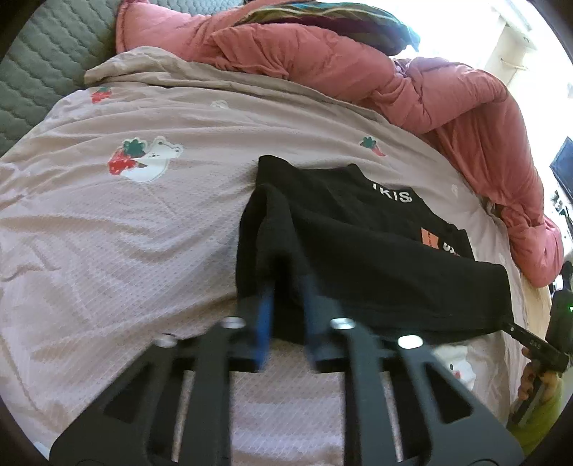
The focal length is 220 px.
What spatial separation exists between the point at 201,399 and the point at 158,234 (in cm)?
16.4

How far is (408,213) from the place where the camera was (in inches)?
12.11

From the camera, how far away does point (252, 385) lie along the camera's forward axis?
0.399ft

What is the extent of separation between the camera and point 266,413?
11.1 centimetres

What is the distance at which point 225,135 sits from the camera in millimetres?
281

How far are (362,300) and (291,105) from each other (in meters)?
0.398

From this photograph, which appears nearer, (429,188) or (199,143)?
(199,143)

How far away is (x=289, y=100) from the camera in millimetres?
417

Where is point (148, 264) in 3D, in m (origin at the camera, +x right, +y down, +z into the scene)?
(-0.112, 0.029, 0.154)

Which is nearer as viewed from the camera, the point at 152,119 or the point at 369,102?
the point at 152,119

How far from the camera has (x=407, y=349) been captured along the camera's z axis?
6.2 cm

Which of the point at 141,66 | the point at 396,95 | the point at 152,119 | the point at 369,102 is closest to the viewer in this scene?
the point at 152,119

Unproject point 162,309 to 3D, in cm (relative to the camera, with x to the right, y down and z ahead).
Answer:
(-8.7, 5.7, 13.0)

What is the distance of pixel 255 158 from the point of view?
0.917 feet

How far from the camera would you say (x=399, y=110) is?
43.9cm

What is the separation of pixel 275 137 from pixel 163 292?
0.263 meters

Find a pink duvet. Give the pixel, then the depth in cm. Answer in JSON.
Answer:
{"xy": [430, 93], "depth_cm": 39.9}

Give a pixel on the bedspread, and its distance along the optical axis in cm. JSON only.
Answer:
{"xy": [125, 233], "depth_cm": 16.0}

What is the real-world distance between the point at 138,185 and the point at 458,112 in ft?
2.312
